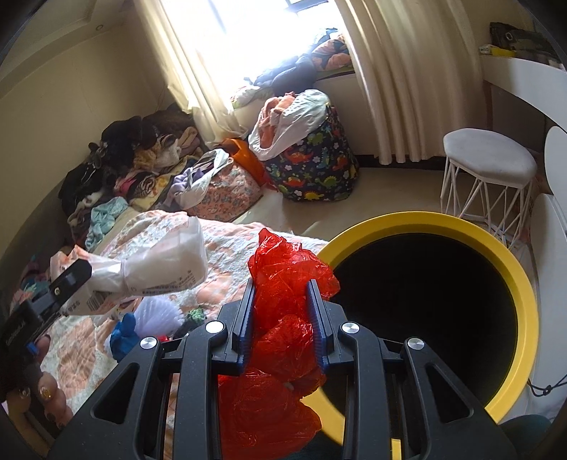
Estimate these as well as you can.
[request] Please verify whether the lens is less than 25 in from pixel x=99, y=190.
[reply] No
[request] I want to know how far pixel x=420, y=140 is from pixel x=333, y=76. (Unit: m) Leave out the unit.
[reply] 0.611
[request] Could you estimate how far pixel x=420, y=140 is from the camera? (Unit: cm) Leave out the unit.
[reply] 94.3
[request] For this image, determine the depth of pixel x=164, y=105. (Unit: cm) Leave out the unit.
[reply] 170.7
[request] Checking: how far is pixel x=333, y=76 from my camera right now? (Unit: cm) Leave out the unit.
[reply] 102.8
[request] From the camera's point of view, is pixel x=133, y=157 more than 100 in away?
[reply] No
